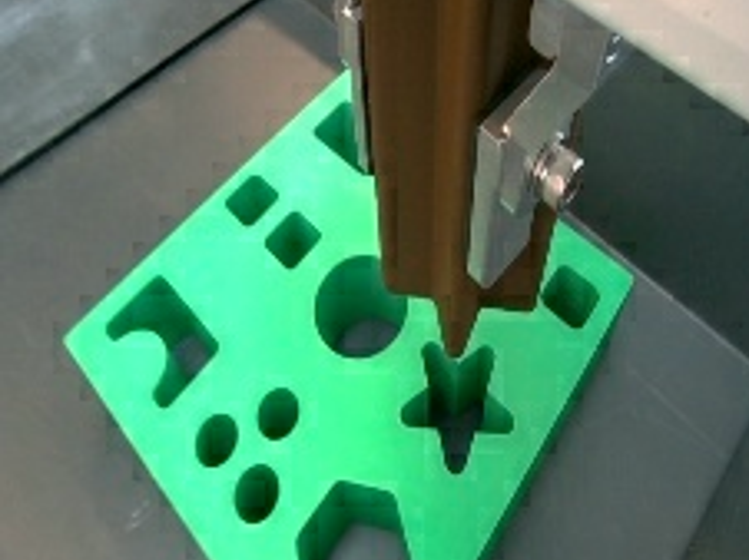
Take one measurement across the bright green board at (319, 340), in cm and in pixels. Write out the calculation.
True size ≈ 22.4 cm
Edge pixels: (196, 217), (500, 522)
Apparent size = √((500 - 196)² + (522 - 217)²) = 431 px
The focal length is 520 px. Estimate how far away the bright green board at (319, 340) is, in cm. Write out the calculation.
Depth = focal length × true size / apparent size = 520 × 22.4 / 431 = 27.0 cm
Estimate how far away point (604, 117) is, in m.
0.333
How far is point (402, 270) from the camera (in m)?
0.163
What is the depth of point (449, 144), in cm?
12.4
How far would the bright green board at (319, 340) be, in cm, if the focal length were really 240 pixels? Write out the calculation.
Depth = focal length × true size / apparent size = 240 × 22.4 / 431 = 12.5 cm
